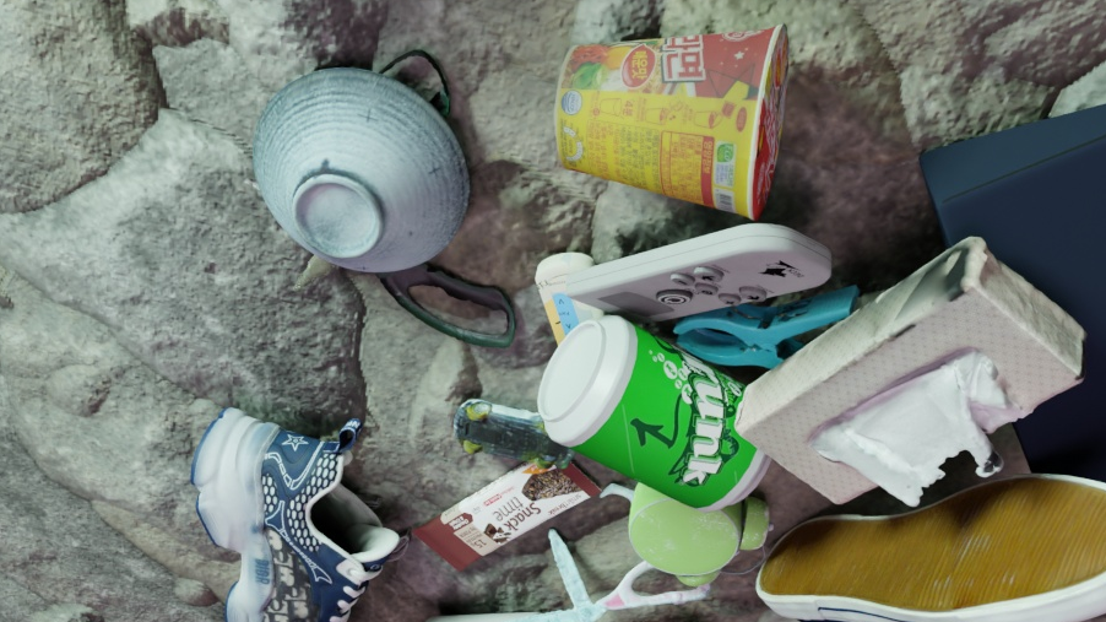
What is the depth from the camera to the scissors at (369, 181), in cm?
71.3
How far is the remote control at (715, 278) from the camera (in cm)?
65.6
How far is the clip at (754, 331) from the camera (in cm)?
69.3
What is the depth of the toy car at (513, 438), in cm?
80.4
